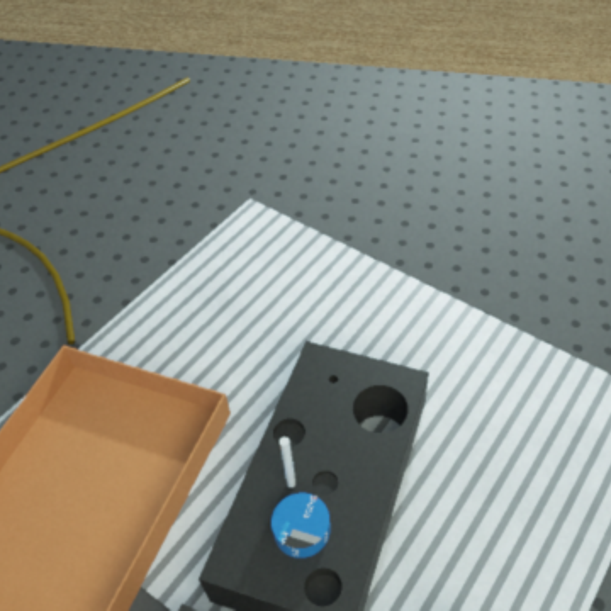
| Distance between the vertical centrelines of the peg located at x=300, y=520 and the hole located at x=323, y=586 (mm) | 41 mm |
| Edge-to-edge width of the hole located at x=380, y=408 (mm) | 42 mm |
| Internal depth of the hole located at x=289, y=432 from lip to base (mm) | 7 mm |
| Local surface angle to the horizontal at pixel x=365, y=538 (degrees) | 0° |
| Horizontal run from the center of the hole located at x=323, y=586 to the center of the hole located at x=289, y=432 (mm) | 115 mm |
